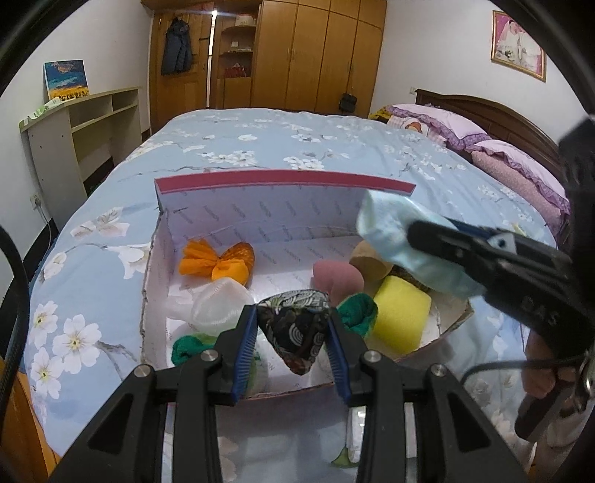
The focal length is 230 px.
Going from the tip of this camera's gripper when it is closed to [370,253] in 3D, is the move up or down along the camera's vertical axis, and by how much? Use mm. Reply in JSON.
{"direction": "up", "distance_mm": 35}

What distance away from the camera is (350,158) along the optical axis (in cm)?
54.3

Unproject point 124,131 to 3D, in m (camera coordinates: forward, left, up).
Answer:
(1.437, 1.468, 1.099)

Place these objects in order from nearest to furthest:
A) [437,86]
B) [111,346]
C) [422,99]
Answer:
[111,346]
[437,86]
[422,99]

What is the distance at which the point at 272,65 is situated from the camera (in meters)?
2.001

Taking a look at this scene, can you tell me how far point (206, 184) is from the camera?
0.608 ft

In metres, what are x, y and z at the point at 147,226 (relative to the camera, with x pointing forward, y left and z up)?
(0.249, 0.179, 0.035)

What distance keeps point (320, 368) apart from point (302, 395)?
27mm

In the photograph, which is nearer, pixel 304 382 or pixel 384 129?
pixel 304 382

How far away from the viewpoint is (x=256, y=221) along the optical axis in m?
0.234

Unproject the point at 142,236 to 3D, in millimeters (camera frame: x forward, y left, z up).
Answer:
(237, 177, 21)

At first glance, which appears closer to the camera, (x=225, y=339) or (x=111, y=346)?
(x=225, y=339)

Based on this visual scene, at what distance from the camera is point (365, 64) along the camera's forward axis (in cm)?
210.0

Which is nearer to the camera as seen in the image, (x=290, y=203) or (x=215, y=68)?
(x=290, y=203)

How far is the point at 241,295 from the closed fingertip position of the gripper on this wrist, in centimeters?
3.5

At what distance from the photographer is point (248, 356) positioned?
91mm

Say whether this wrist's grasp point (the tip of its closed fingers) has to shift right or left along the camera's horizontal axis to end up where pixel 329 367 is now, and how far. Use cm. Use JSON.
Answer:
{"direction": "right", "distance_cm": 3.3}

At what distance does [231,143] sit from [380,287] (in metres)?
0.496

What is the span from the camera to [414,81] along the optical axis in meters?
1.676

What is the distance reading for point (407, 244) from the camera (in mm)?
128

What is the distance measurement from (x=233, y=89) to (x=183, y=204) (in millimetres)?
2930

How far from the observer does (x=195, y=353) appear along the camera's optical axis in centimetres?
11.4

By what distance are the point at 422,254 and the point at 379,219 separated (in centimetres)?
3.6

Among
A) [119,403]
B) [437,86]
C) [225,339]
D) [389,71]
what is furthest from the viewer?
[389,71]

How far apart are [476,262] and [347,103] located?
3.063m

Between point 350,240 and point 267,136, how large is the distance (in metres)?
0.484

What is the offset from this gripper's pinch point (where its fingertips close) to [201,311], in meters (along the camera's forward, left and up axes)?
(0.001, 0.054, -0.001)
